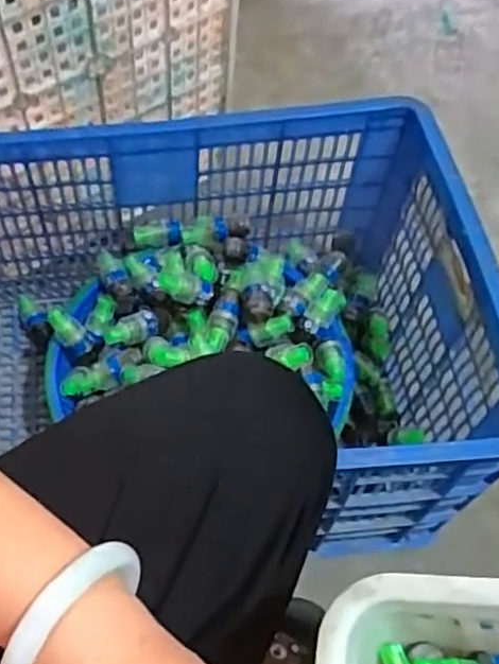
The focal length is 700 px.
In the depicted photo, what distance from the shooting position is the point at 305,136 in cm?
81.1

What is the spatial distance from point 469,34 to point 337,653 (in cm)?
133.8

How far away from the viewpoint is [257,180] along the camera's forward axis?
87.0 cm

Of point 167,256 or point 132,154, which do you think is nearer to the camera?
point 132,154

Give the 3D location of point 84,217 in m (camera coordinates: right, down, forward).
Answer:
(-0.211, -0.144, 0.873)

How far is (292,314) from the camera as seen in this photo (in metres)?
0.803

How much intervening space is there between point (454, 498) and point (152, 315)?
369mm

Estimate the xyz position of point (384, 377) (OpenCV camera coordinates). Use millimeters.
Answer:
(174, 61, 937)

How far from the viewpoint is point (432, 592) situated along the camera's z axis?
369 millimetres

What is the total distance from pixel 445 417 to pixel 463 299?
142mm

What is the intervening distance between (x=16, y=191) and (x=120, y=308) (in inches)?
7.26

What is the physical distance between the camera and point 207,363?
0.456 m

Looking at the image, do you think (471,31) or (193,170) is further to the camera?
(471,31)

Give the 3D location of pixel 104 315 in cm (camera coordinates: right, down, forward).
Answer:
(-17.8, -2.0, 83.9)

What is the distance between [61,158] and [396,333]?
46.5 centimetres

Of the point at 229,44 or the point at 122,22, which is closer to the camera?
the point at 122,22

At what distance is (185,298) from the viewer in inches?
30.77

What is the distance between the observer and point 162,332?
0.806 meters

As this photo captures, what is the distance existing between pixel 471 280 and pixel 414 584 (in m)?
0.393

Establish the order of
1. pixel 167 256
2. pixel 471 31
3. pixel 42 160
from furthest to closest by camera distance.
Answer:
pixel 471 31
pixel 167 256
pixel 42 160

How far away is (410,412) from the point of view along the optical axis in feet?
2.929

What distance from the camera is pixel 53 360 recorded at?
806mm

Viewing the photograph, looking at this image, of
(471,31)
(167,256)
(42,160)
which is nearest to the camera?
(42,160)
